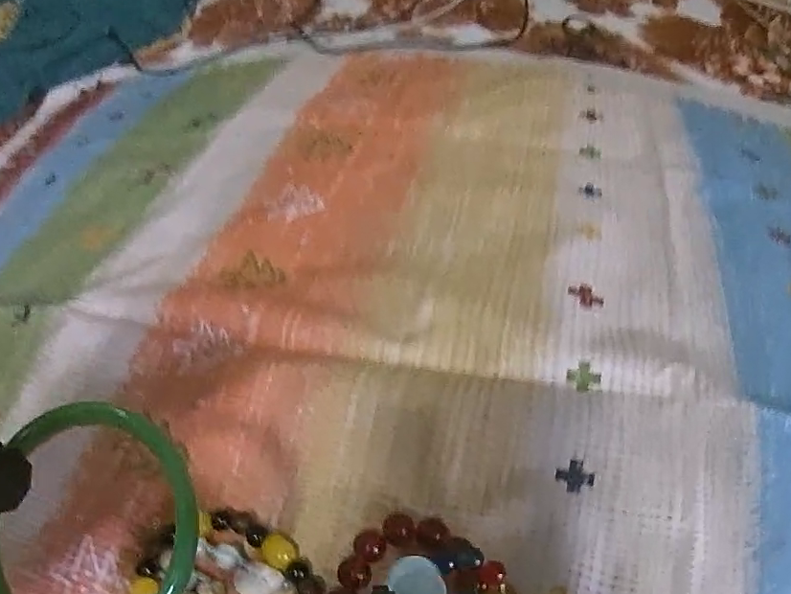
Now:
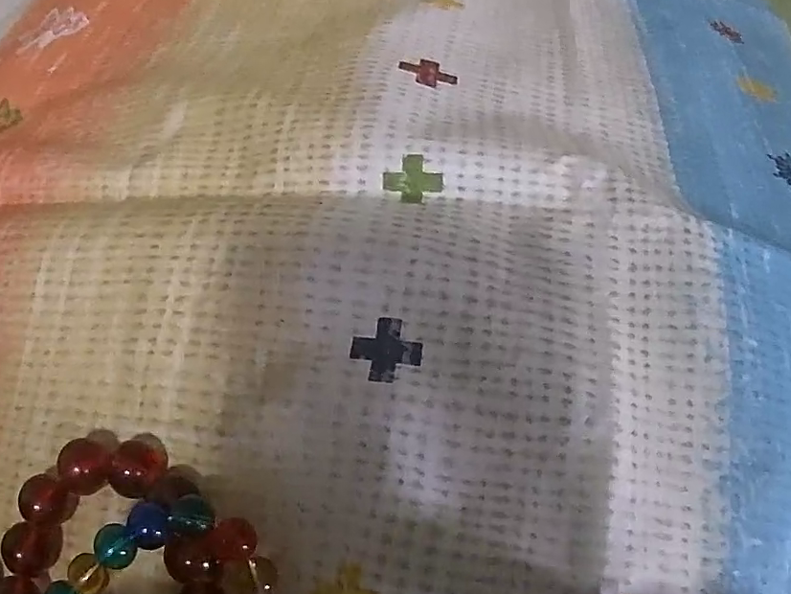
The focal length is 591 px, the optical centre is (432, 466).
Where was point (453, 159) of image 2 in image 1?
[607, 365]
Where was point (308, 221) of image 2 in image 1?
[530, 400]
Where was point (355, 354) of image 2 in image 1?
[558, 477]
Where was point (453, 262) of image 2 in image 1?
[610, 428]
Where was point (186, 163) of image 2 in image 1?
[440, 347]
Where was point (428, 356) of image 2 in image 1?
[597, 482]
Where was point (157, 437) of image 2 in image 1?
[443, 515]
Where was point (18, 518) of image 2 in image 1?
[349, 554]
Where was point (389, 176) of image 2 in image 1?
[570, 373]
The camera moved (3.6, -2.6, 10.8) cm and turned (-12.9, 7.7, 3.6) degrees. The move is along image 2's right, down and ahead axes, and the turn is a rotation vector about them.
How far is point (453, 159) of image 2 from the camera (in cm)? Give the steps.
Same point in image 1: (607, 365)
Lens distortion: too large to triangulate
Depth by eye ≈ 15.2 cm
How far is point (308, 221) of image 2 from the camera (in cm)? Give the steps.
Same point in image 1: (530, 400)
Lens distortion: too large to triangulate
Depth by eye ≈ 14.2 cm
